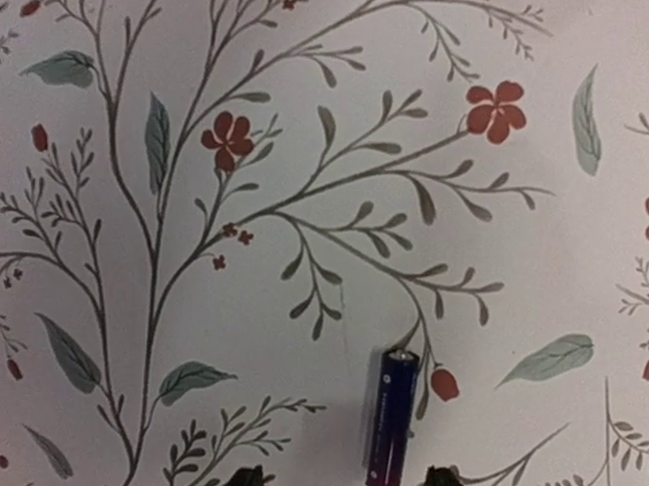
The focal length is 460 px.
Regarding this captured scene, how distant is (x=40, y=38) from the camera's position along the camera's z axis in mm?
125

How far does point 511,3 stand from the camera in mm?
111

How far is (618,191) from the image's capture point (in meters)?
0.113

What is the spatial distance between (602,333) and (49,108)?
7.36 inches

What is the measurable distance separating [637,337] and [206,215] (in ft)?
0.442

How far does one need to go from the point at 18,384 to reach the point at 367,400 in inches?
4.99

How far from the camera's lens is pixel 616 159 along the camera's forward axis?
0.370 ft

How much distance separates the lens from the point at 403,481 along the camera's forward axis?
0.128 m

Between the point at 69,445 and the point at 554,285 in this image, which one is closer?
the point at 554,285

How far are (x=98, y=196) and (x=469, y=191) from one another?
10.8cm

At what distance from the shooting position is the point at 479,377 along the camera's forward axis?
0.123 meters

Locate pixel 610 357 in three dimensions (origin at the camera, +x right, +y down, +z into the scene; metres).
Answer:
(0.087, 0.035, 0.118)

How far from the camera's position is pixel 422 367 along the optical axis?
12.4cm

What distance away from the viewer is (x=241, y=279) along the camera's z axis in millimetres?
126

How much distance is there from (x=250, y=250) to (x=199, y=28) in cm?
6.6

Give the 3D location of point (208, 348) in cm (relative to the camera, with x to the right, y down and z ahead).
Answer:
(-3.4, 3.1, 12.9)

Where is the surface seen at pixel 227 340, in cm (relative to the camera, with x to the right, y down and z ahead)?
(-2.8, 2.8, 12.8)

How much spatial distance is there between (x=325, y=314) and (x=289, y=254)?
1.9cm

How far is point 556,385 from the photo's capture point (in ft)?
0.396

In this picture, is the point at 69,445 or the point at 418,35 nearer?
the point at 418,35
